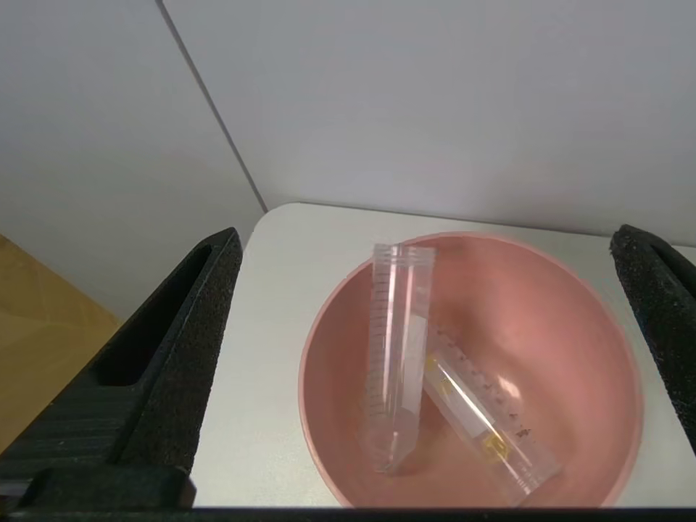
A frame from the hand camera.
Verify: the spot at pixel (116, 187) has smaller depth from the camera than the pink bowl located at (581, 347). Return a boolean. False
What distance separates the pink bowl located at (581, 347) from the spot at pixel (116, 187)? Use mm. Close to 394 mm.
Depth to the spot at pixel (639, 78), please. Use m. It's about 0.210 m away.
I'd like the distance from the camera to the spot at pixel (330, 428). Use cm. 21.9 cm, roughly.
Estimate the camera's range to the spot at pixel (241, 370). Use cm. The depth is 31.2 cm.
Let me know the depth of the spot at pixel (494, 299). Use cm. It's roughly 26.0 cm from the lens.
